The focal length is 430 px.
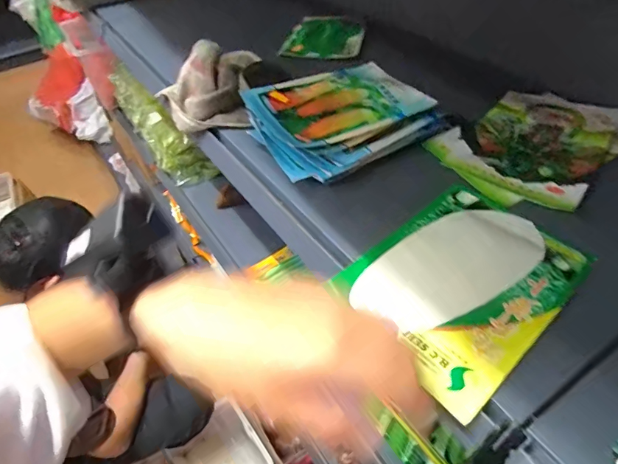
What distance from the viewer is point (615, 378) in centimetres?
27.5

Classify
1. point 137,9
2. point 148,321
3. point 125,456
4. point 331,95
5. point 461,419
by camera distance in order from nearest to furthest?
point 148,321
point 461,419
point 331,95
point 137,9
point 125,456

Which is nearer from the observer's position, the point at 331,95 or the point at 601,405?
the point at 601,405

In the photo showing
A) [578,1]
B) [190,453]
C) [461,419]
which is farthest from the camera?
[190,453]

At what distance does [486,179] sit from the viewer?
16.00 inches

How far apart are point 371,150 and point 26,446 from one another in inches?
14.12

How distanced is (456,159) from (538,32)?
1.173 feet

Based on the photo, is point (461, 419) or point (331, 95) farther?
point (331, 95)

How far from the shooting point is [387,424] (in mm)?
547

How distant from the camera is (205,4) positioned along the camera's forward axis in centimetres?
103.0

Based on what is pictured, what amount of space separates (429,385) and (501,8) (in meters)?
0.578

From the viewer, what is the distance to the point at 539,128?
1.491ft

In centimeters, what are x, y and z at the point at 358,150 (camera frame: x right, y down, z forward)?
(4.7, -7.9, 41.3)

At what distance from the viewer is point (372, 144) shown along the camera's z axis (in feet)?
1.381

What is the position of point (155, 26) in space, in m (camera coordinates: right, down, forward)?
(-0.369, -0.493, 1.003)

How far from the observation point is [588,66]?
624mm

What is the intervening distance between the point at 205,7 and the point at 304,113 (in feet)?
2.549

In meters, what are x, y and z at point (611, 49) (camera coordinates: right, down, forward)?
(0.419, -0.253, 0.599)

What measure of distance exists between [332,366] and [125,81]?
43.82 inches

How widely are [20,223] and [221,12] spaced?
0.691 m

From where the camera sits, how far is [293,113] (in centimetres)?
43.5

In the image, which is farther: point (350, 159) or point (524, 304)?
point (350, 159)

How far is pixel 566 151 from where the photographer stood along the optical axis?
17.12 inches
